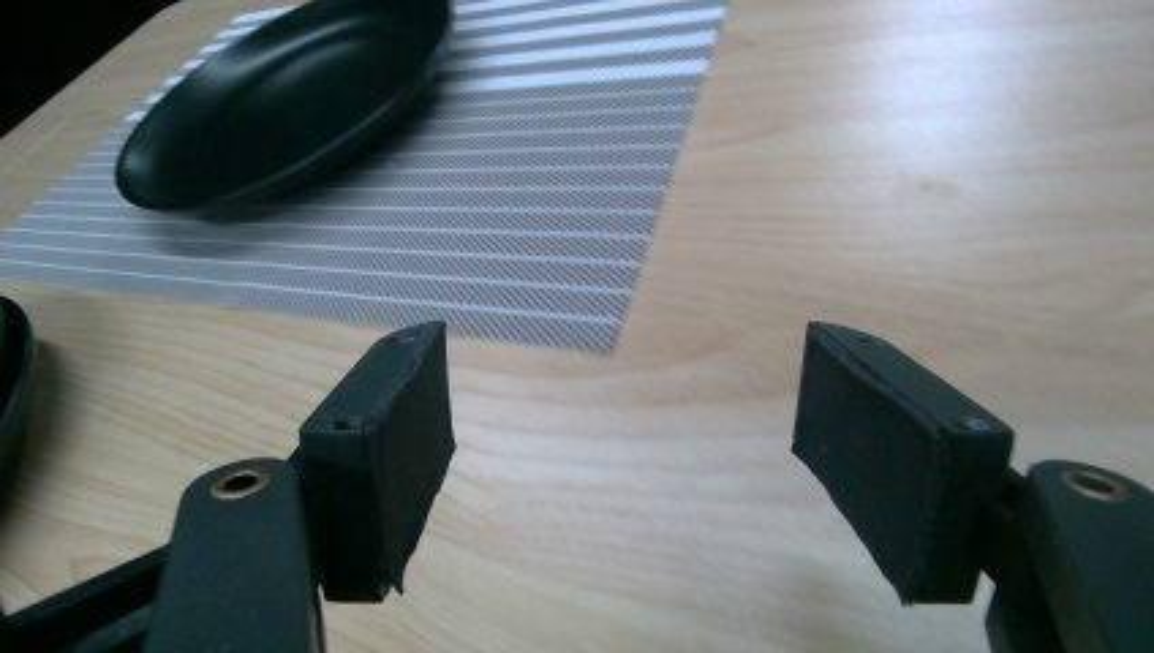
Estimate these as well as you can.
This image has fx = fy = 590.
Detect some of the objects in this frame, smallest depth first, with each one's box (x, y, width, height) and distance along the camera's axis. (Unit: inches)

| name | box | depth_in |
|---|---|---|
| striped gray placemat | [0, 0, 724, 351] | 9.8 |
| black round object | [117, 0, 335, 210] | 14.5 |

